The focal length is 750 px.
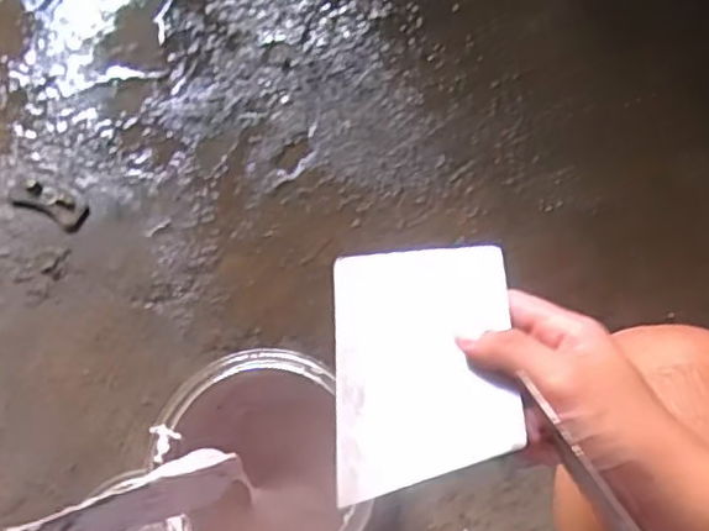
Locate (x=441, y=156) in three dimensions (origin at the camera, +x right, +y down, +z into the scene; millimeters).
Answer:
(94, -118, 813)

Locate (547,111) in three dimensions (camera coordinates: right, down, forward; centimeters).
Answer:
(21.1, -16.8, 82.0)

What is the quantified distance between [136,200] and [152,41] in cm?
20.4

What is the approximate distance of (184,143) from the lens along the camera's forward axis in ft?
2.746

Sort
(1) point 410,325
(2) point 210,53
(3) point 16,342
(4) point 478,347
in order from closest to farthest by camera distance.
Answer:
(4) point 478,347, (1) point 410,325, (3) point 16,342, (2) point 210,53

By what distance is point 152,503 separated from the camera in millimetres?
372

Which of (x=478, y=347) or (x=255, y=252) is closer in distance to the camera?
(x=478, y=347)

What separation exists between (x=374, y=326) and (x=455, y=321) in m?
0.047

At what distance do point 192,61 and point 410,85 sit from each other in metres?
0.253

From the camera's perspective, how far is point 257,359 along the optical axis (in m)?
0.548

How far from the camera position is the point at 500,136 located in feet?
2.688

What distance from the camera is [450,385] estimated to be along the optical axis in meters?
0.387

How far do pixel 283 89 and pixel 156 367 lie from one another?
338mm

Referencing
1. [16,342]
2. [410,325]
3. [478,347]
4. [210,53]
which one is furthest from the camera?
[210,53]

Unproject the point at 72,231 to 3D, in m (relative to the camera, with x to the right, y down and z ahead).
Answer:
(-0.301, -0.036, 0.803)

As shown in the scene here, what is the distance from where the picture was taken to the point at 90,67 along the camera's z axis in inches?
34.42

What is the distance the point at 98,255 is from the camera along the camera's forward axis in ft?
2.615

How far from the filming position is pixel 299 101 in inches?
33.32

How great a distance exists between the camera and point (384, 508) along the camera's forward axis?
0.684m

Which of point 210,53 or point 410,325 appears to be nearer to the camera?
point 410,325

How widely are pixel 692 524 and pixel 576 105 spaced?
1.906ft

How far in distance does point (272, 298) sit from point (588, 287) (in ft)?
1.050

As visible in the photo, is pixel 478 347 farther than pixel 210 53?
No
